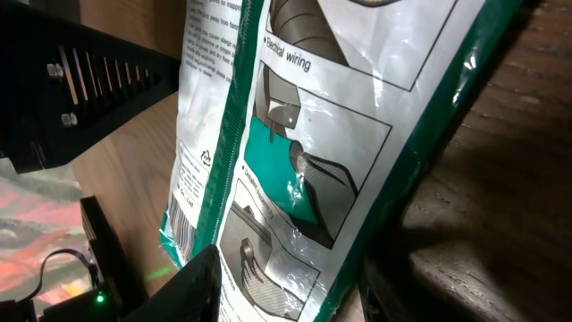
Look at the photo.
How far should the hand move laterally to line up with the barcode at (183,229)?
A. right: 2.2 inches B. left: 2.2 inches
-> B
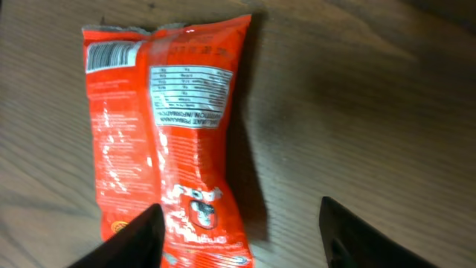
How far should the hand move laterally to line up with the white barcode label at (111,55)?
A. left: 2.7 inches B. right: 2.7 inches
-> A
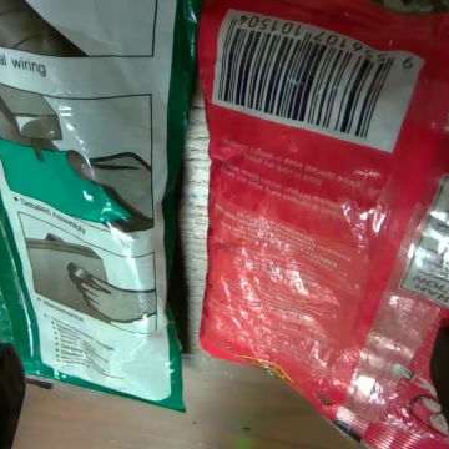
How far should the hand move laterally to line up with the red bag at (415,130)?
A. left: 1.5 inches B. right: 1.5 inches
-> B
